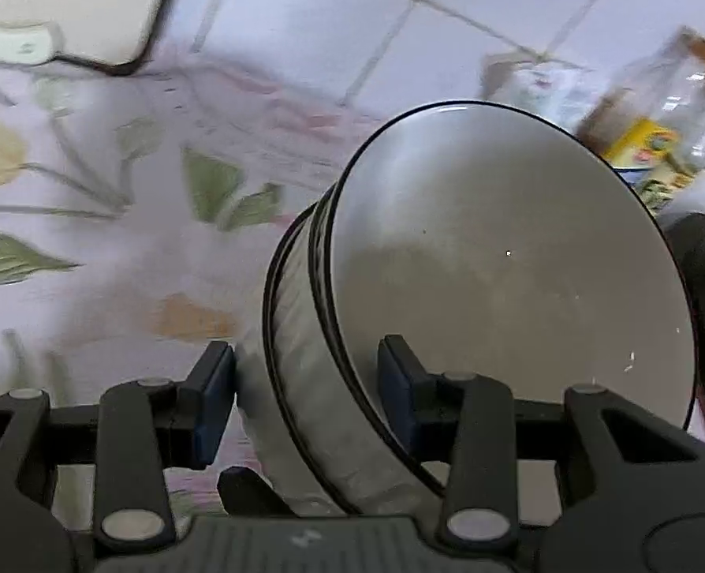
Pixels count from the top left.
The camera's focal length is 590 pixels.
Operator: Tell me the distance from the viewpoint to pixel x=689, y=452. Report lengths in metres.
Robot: 0.072 metres.
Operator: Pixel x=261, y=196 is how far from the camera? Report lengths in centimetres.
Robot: 41.4 centimetres.
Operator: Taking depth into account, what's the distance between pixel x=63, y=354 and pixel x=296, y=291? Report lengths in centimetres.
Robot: 20.8 centimetres.
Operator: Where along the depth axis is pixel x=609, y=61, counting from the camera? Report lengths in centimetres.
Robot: 52.9 centimetres.
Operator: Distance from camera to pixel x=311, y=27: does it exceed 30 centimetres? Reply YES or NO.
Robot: YES.
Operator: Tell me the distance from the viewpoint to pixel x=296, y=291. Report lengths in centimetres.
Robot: 12.3 centimetres.
